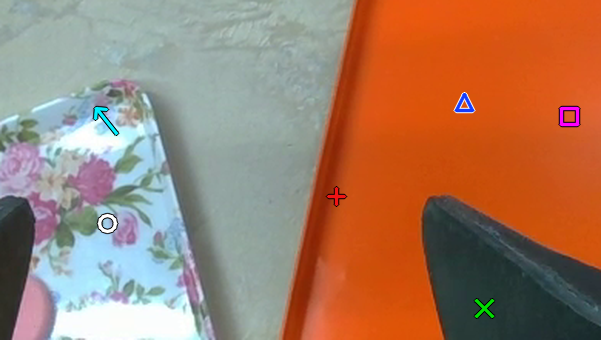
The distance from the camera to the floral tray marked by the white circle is 13.6 inches.
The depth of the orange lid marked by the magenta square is 13.1 inches.
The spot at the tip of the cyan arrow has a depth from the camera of 14.3 inches.
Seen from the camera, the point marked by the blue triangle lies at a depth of 13.4 inches.
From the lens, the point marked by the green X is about 4.7 inches away.
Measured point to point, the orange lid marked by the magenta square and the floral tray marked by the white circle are 9.3 inches apart.
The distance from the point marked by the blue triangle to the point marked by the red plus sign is 3.1 inches.
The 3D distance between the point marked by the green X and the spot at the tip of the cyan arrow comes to 11.4 inches.
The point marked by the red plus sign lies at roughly 13.2 inches from the camera.
